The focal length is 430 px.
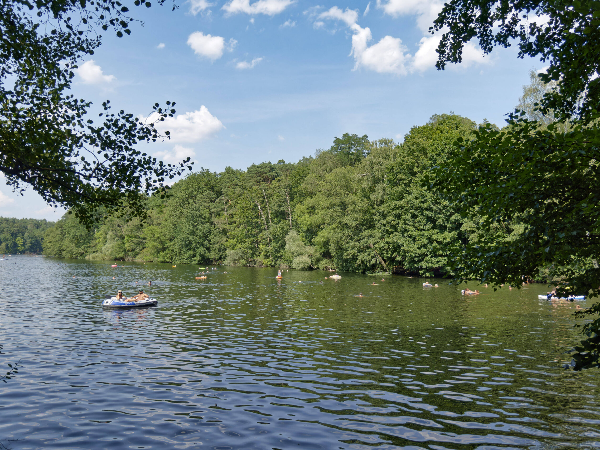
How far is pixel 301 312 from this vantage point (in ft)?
88.4

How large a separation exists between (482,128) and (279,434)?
739 centimetres

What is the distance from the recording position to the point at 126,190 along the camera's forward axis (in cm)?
849

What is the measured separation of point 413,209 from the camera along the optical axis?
53.8m

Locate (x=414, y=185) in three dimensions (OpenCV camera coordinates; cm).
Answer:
(1430, -494, 5381)

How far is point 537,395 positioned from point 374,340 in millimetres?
7767

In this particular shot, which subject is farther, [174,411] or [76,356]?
[76,356]

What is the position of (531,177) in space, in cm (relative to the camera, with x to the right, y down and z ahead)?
(377, -77, 700)

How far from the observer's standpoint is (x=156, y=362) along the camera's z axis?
15167 mm

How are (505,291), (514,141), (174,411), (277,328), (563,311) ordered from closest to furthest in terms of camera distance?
(514,141) < (174,411) < (277,328) < (563,311) < (505,291)

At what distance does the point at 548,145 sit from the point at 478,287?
4147cm

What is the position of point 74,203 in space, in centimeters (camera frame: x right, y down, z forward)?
(-442, -42, 848)

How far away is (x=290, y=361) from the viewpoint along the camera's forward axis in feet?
50.1

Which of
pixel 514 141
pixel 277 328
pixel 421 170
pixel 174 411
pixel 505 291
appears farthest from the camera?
pixel 421 170

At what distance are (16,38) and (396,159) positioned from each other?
55.7 metres

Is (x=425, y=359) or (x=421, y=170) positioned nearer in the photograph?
(x=425, y=359)

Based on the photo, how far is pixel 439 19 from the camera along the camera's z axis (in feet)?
41.5

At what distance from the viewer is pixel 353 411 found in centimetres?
1053

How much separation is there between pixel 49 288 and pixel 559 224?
43.7 meters

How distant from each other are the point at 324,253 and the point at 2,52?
227ft

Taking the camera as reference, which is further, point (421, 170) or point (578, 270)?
point (421, 170)

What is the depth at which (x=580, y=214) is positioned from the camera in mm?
6630

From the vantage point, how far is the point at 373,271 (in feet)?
201
